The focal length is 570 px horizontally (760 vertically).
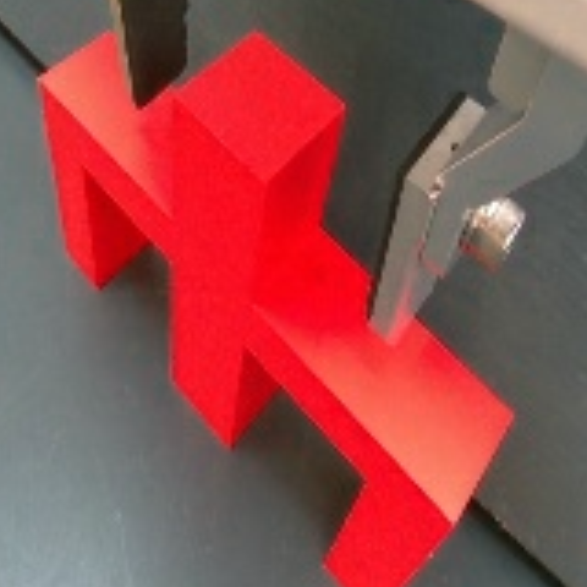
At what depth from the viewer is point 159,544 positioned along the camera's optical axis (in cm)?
18.3

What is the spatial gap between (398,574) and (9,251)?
17.3 centimetres

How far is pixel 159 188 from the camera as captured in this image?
163 mm

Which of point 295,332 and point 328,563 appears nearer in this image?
point 295,332

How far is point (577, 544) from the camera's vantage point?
19.2cm

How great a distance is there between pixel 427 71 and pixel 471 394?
9.4 centimetres

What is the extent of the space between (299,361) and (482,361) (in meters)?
0.082

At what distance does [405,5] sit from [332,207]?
58mm

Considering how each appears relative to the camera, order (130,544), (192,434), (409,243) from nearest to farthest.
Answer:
1. (409,243)
2. (130,544)
3. (192,434)

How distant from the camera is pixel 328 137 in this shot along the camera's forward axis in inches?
5.52

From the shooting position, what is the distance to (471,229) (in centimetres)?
12.7

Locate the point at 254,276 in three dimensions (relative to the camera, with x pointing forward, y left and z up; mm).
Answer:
(144, 10, 3)

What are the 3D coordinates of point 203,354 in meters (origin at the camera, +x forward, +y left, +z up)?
(0.182, 0.029, -0.015)

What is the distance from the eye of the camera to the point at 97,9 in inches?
9.97

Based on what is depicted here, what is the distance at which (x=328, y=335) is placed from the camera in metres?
0.149

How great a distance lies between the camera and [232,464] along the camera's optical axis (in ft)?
0.658

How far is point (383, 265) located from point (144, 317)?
0.388 ft

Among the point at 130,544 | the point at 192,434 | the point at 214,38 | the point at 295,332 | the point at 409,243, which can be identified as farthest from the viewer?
the point at 214,38

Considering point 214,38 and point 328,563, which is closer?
point 328,563

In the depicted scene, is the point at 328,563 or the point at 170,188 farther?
the point at 328,563

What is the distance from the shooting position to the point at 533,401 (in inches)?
7.67

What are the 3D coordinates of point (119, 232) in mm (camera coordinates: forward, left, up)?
(217, 68, 18)
